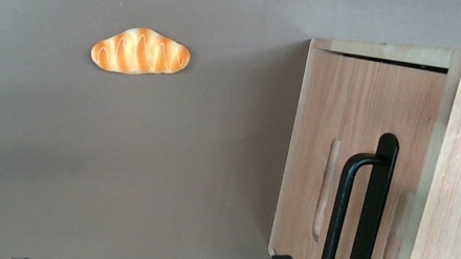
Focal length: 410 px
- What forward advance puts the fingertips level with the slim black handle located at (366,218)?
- about 189 mm
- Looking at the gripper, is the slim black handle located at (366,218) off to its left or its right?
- right
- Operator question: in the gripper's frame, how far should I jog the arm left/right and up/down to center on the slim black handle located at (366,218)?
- right: 181 mm, down: 74 mm
